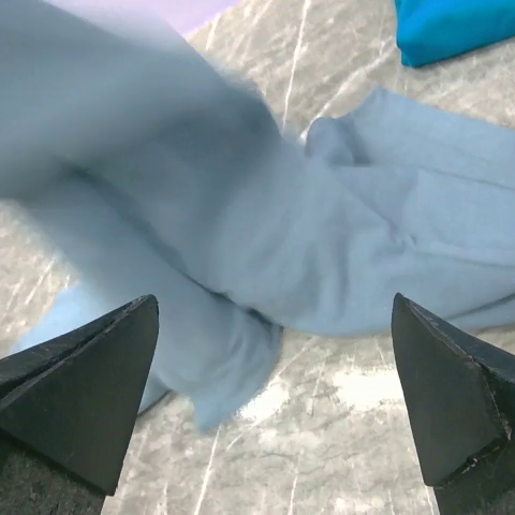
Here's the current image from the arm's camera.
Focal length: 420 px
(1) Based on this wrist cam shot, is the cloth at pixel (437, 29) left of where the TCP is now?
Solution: No.
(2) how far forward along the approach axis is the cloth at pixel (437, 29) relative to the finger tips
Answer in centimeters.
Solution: 25.8 cm forward.
